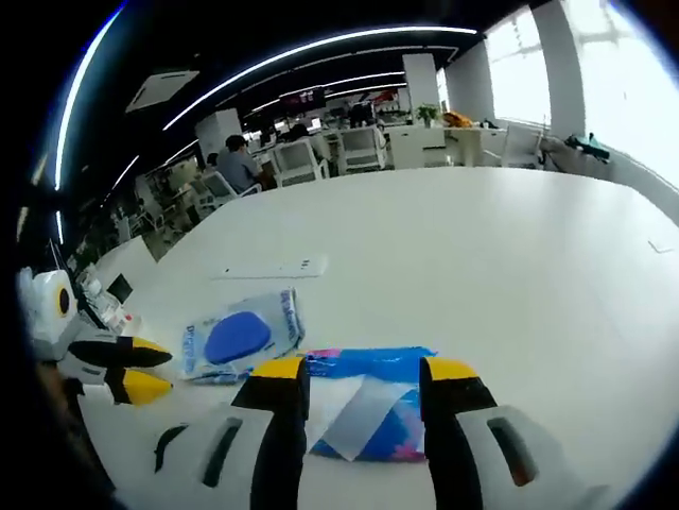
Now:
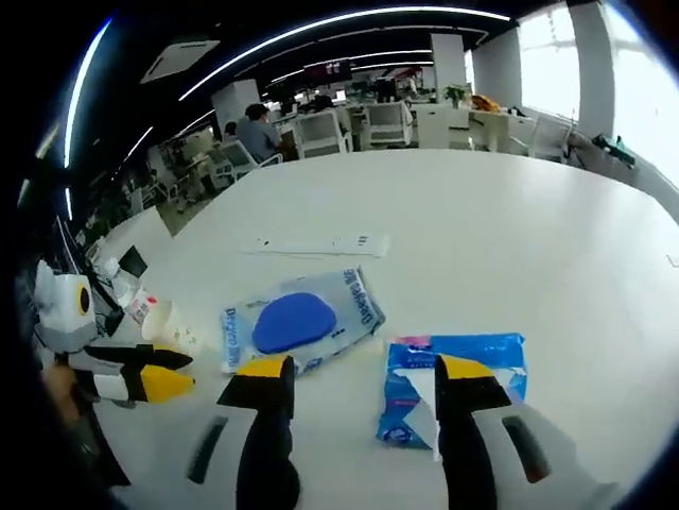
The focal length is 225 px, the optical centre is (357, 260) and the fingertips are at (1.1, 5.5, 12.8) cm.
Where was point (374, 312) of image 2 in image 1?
[297, 328]
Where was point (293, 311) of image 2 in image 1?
[237, 328]
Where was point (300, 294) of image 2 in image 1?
[244, 313]
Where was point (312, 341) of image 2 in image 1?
[249, 353]
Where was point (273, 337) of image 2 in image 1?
[220, 350]
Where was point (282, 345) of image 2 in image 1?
[227, 356]
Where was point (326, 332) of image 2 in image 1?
[261, 345]
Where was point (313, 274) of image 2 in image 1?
[256, 296]
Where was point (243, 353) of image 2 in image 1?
[197, 363]
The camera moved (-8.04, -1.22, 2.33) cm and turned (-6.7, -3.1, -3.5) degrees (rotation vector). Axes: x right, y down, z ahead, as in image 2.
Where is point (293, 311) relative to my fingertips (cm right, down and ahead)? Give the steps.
In image 1: (237, 328)
Lens distortion: too large to triangulate
Depth ≈ 27.2 cm
Right of the camera ≈ -8.1 cm
Down from the camera ≈ 6.5 cm
From the fingertips = (right, down, depth) - fingertips = (-8.1, 6.5, 27.2) - (1.1, 5.5, 12.8) = (-9.2, 1.0, 14.4) cm
If I closed now, would that point be between the fingertips? no
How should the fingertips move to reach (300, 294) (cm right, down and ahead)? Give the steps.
In image 1: (244, 313)
Lens distortion: too large to triangulate
Depth ≈ 28.9 cm
Right of the camera ≈ -7.5 cm
Down from the camera ≈ 4.6 cm
From the fingertips = (right, down, depth) - fingertips = (-7.5, 4.6, 28.9) - (1.1, 5.5, 12.8) = (-8.6, -0.9, 16.1) cm
If I closed now, would that point be between the fingertips? no
